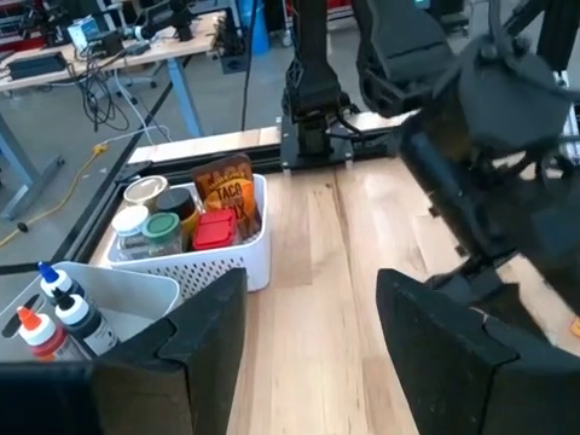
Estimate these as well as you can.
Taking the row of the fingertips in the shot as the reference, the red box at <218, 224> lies above it.
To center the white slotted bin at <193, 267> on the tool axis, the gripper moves 10.9 centimetres left and 15.0 centimetres down.
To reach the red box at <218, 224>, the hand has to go left.
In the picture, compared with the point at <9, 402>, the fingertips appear higher.
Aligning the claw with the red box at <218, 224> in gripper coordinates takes 8.4 centimetres left and 10.8 centimetres down.
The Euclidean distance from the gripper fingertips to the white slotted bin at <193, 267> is 36.1 centimetres.
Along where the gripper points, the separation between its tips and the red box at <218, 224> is 34.3 centimetres.
